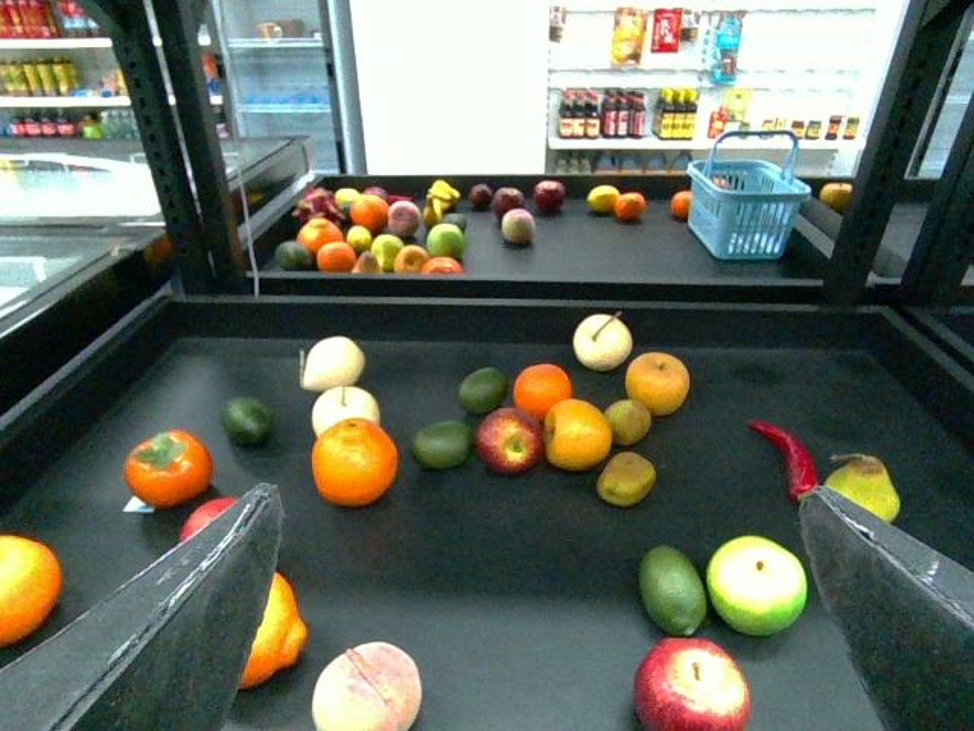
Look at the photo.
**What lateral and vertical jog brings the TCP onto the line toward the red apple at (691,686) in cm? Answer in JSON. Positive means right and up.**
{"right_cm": 14.5, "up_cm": -36.0}

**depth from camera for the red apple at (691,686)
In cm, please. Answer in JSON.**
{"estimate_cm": 45.1}

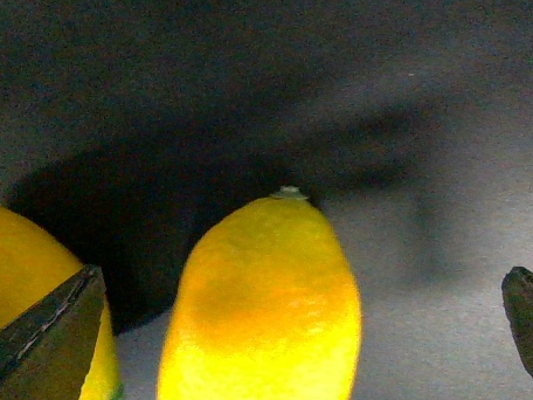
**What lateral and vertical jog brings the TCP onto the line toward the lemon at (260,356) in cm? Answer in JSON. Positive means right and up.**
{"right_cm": -0.8, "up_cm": -1.7}

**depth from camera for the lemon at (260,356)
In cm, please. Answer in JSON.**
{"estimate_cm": 10.4}

